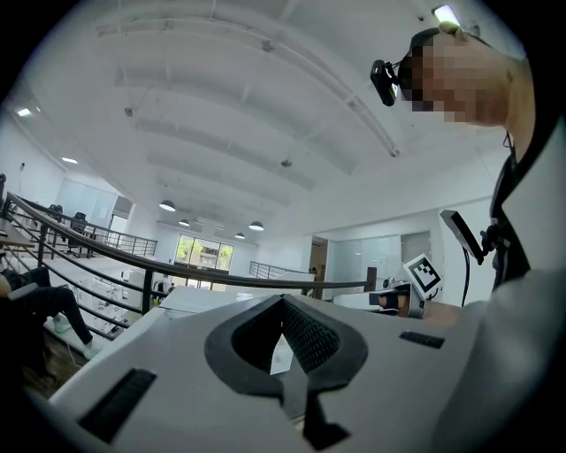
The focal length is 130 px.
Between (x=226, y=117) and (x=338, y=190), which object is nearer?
(x=226, y=117)

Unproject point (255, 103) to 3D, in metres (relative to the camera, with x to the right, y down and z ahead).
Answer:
(-0.546, -2.373, 2.007)

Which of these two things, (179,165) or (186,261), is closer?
(179,165)

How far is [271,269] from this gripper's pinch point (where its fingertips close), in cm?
633.2

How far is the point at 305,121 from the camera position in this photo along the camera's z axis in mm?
2285

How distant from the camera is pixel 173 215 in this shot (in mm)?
6131

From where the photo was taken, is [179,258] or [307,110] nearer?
[307,110]

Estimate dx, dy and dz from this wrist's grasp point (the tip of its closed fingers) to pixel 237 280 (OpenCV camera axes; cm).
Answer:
(-44.6, 45.5, 107.5)

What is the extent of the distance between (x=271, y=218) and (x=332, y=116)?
16.977 feet

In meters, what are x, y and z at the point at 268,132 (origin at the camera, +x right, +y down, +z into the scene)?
(-0.348, -2.190, 2.701)

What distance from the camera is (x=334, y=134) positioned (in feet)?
7.98

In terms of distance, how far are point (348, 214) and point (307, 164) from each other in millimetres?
1787

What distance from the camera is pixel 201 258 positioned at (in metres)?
6.64

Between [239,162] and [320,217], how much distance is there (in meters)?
3.01

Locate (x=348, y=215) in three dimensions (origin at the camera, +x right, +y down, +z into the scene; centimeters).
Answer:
(162.6, -28.3, 311.9)

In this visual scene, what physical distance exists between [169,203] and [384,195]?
589.9cm

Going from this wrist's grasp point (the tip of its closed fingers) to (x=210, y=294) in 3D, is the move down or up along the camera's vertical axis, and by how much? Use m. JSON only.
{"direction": "down", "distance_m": 0.289}

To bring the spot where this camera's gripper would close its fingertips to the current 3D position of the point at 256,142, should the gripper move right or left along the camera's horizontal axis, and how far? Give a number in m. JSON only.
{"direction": "left", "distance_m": 0.683}

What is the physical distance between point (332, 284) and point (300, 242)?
137.13 inches

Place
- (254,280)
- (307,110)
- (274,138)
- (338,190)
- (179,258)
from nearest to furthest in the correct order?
(254,280) → (307,110) → (274,138) → (338,190) → (179,258)

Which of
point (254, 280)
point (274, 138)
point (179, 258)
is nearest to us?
point (254, 280)

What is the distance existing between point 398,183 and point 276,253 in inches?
211.63

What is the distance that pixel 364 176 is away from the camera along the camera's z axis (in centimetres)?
291.9

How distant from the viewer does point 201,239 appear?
674.4cm

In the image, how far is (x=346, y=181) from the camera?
11.104ft

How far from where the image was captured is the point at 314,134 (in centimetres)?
240.3

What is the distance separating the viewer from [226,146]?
3.22 meters
